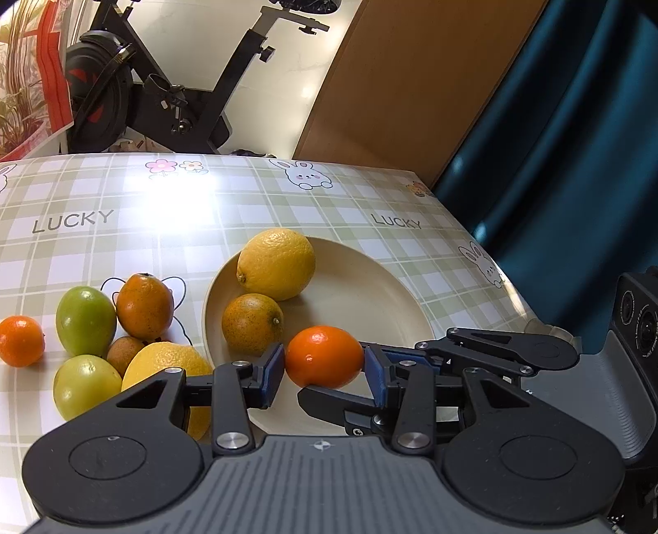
I'm trying to figure out if the surface at <77, 399> or the surface at <395, 54> is closer to the camera. Which?
Answer:
The surface at <77, 399>.
I'm trying to figure out if the surface at <155, 124> or the surface at <309, 366> is closer to the camera. Which?
Answer:
The surface at <309, 366>.
I'm trying to figure out if the surface at <441, 257> or the surface at <79, 332> is closer to the camera. Which?
Answer:
The surface at <79, 332>.
